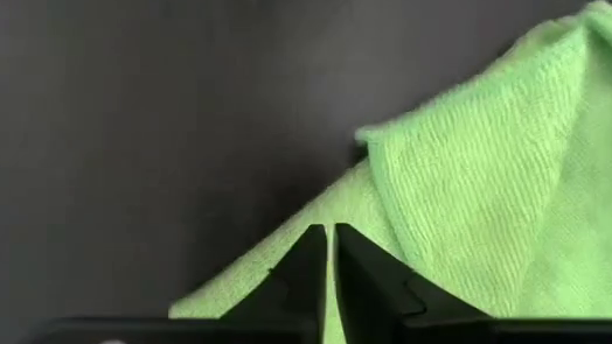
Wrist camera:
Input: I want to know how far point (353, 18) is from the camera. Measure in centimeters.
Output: 15.2 cm.
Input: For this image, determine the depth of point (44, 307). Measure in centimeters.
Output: 15.5 cm.
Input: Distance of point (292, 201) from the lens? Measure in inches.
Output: 6.0 in.
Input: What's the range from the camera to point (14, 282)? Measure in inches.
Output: 6.1 in.
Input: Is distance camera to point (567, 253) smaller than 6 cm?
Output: No.
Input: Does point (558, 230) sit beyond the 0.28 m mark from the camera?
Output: No.
